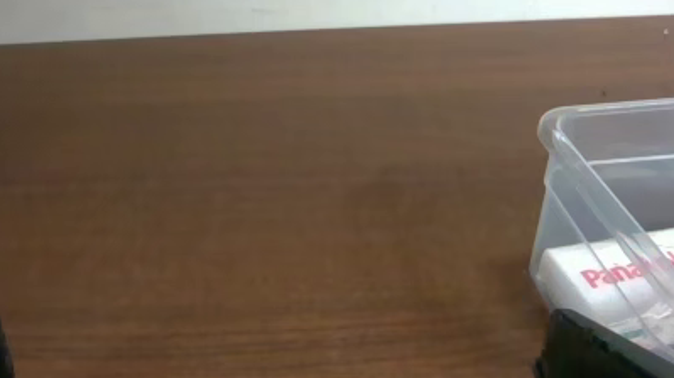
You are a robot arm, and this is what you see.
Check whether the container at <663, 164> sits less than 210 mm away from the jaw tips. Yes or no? No
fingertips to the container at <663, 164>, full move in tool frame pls Right by 206 mm, down by 64 mm, forward by 188 mm
